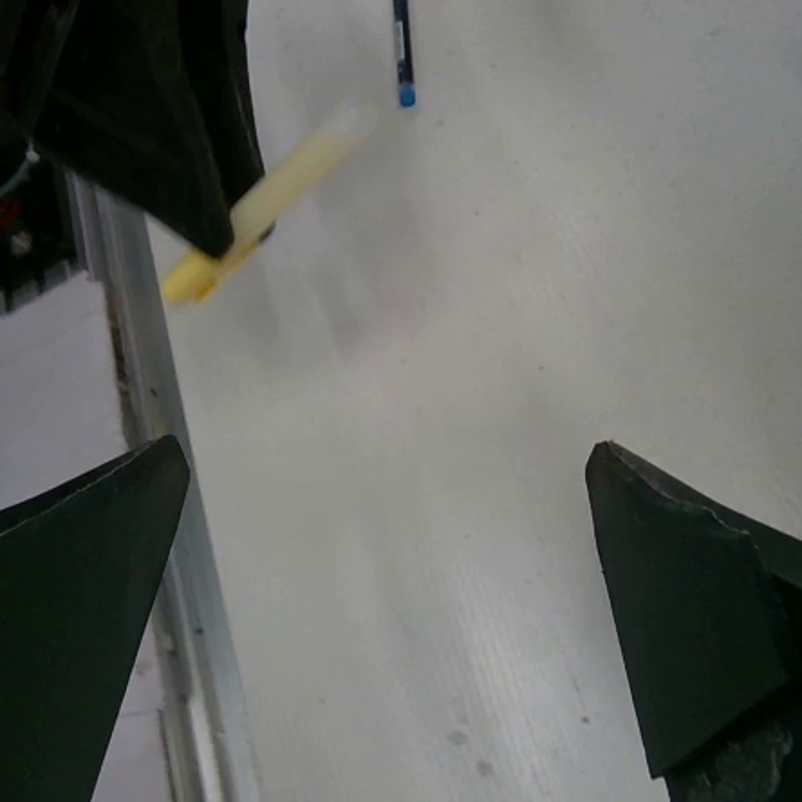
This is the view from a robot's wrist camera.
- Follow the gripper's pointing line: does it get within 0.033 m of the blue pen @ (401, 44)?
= no
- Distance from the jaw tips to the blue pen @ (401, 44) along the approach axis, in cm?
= 34.5
